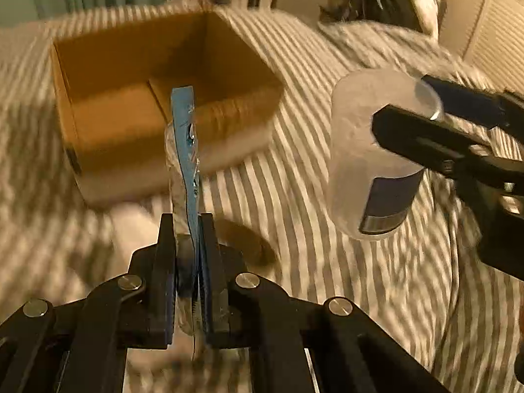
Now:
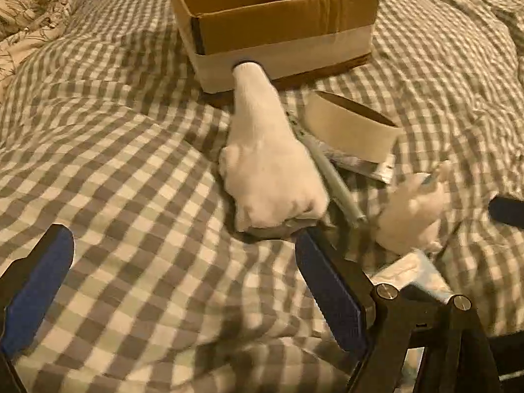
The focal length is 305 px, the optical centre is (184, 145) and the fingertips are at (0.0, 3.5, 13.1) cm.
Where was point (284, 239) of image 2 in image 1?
[161, 371]
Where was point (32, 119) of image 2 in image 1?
out of view
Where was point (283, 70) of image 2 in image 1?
[168, 174]
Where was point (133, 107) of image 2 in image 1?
[17, 219]
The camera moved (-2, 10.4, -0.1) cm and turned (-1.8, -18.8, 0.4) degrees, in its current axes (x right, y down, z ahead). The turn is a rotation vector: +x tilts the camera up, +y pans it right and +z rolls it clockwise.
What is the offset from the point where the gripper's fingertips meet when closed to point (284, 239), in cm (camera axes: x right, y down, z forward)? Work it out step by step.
In image 1: (161, 371)
Lens distortion: too large to triangulate
Estimated depth ≈ 19.4 cm
Right of the camera ≈ 6.9 cm
Down from the camera ≈ 6.4 cm
From the fingertips = (right, down, depth) - fingertips = (6.9, 6.4, 19.4) - (0.0, 3.5, 13.1) = (6.9, 2.9, 6.3) cm
Is that point where the fingertips would close? no
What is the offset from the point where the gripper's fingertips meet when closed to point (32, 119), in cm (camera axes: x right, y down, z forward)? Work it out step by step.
In image 1: out of view, so can't triangulate
Estimated depth ≈ 27.1 cm
Right of the camera ≈ -14.8 cm
Down from the camera ≈ -2.6 cm
From the fingertips = (right, down, depth) - fingertips = (-14.8, -2.6, 27.1) - (0.0, 3.5, 13.1) = (-14.8, -6.1, 14.0) cm
Is that point where the fingertips would close? no
